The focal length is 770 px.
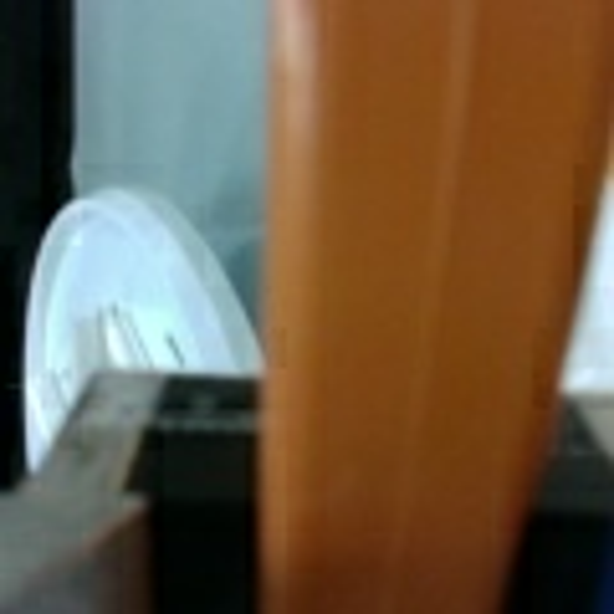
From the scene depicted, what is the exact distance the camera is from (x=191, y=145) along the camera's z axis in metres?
0.424

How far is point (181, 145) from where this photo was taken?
17.19 inches

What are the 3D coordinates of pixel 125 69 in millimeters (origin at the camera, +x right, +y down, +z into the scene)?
(-136, -173, 515)

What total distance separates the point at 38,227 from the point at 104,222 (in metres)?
0.431

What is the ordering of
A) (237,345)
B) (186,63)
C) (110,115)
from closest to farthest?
(237,345), (186,63), (110,115)

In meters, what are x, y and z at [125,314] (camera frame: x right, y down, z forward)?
(-0.080, -0.006, 0.300)

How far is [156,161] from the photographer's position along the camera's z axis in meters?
0.473

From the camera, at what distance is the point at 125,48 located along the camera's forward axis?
513 millimetres

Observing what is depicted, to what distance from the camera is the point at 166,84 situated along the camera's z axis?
45.2 cm

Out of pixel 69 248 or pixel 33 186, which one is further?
pixel 33 186

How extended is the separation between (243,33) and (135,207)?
13.5 cm

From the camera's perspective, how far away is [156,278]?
0.274 meters

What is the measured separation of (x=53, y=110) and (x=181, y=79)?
26.3 cm

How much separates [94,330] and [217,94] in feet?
0.511

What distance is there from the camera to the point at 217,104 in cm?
39.3

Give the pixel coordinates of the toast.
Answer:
(422, 309)

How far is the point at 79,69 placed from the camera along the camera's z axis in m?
0.608

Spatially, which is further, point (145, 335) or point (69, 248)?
point (69, 248)
